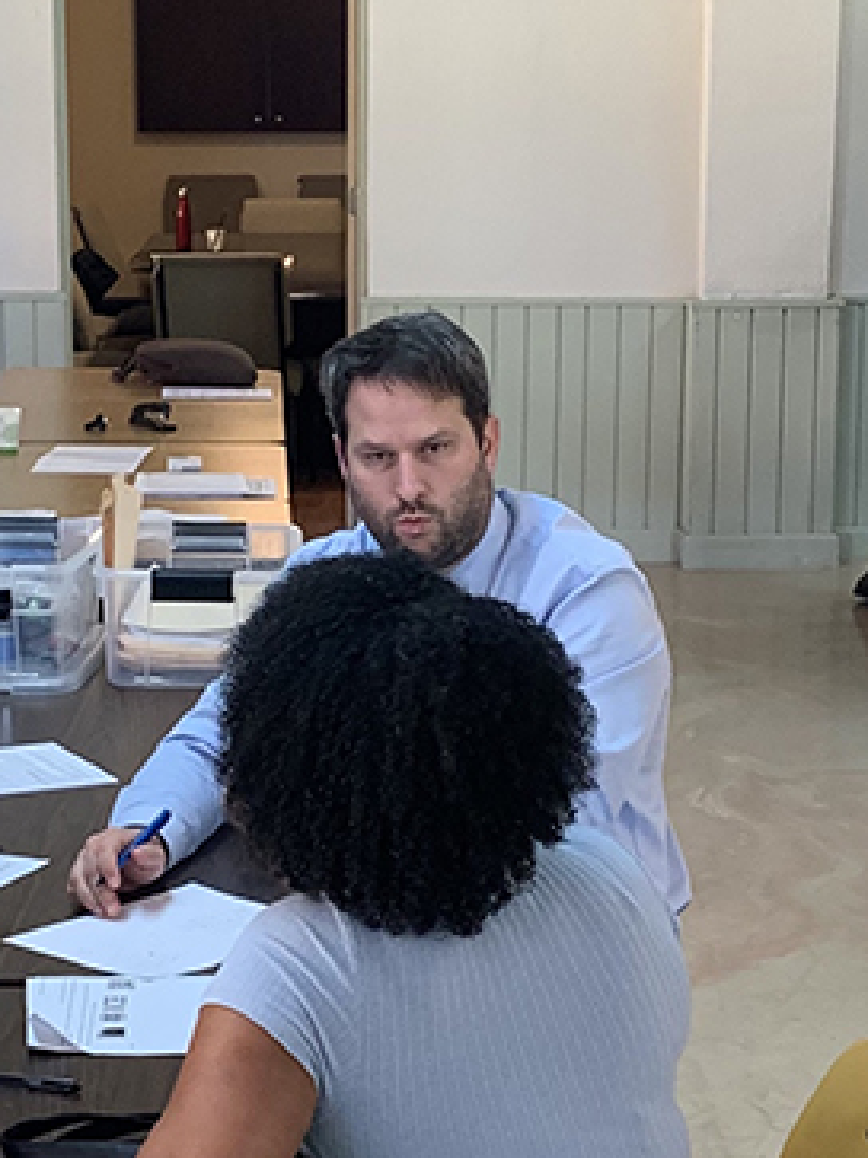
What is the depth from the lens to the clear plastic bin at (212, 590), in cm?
358.4
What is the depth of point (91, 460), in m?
5.453
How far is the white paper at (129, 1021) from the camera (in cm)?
227.3
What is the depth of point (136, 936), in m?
2.496
